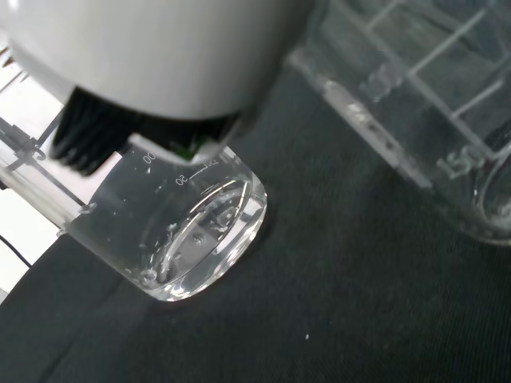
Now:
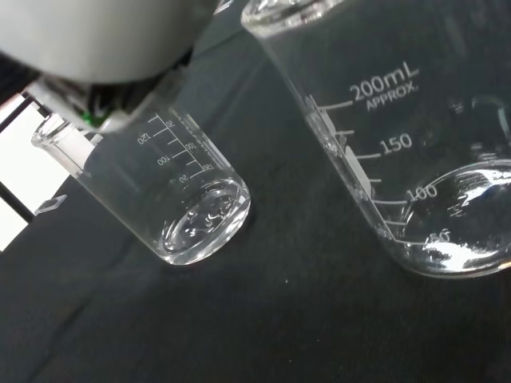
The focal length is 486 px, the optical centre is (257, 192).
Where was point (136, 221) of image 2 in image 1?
[110, 242]
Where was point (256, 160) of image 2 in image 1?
[277, 149]
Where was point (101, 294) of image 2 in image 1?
[85, 340]
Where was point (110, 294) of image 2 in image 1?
[94, 341]
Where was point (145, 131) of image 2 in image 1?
hidden
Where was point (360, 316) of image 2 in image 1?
out of view
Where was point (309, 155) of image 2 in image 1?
[346, 131]
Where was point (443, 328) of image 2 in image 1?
out of view
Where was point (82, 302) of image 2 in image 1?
[65, 350]
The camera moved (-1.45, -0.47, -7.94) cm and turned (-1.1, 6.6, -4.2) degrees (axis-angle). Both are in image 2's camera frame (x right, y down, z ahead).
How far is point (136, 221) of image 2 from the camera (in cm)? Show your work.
In image 1: (110, 242)
Lens distortion: small
With the camera's turn undone = (110, 242) rotated by (1.1, -6.6, 4.2) degrees = (44, 221)
Shift in x = 44 − 136 = -92 px
Pixels from centre = 44 − 257 = -213 px
Depth = (focal length × move right − pixels from centre × move ahead) ÷ shift = (486 × (-1.45) − (-213) × (-7.94)) ÷ (-92) = (-704.7 − 1691.22) ÷ (-92) = -2395.92 ÷ (-92) = 26.0 cm
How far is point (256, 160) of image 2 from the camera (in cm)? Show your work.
In image 1: (277, 149)
Lens distortion: small
With the camera's turn undone = (277, 149) rotated by (1.1, -6.6, 4.2) degrees = (224, 139)
Shift in x = 224 − 256 = -32 px
Pixels from centre = 224 − 257 = -33 px
Depth = (focal length × move right − pixels from centre × move ahead) ÷ shift = (486 × (-1.45) − (-33) × (-7.94)) ÷ (-32) = (-704.7 − 262.02) ÷ (-32) = -966.72 ÷ (-32) = 30.2 cm
